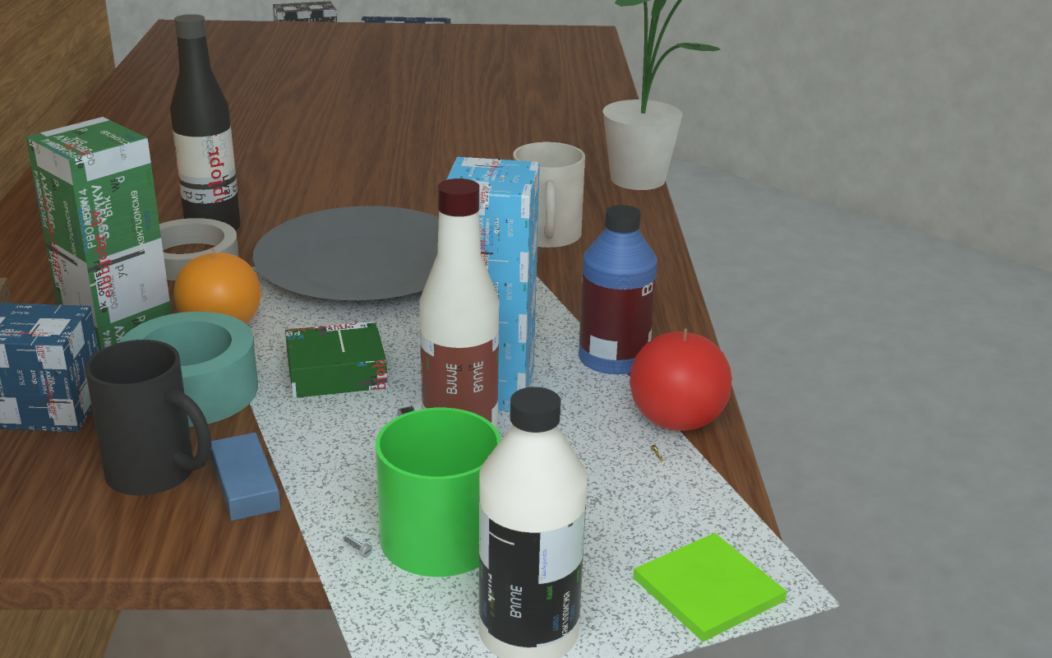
How far back from the lens is the spot at pixel (275, 284)? (Unit: cm) No need to be exact.
About 120 centimeters.
Which one is closer up, the spot at pixel (220, 235) or the spot at pixel (178, 367)?
The spot at pixel (178, 367).
How far does the block at (244, 476) sit from the spot at pixel (220, 235)? (Unit: cm) No need to be exact.
About 44 centimeters.
I want to know how far the block at (244, 476) is from the camera. (Unit: cm) No need to be exact.
About 92 centimeters.
So how far away from us is the spot at pixel (649, 159) in this picture? (Unit: cm) No need to be exact.
About 145 centimeters.
